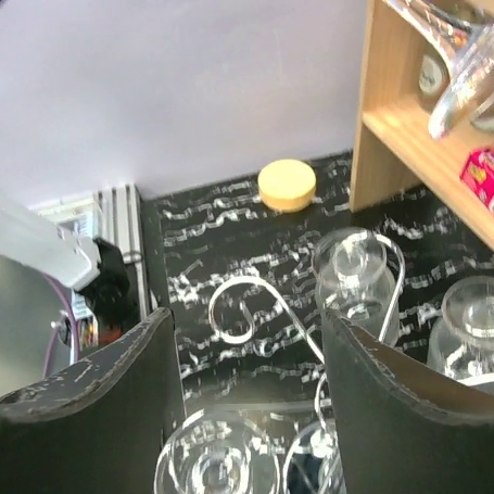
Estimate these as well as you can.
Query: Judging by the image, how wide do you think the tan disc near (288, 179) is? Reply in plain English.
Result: Looks like 0.106 m.
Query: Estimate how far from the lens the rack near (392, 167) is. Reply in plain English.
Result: It's 0.744 m away.
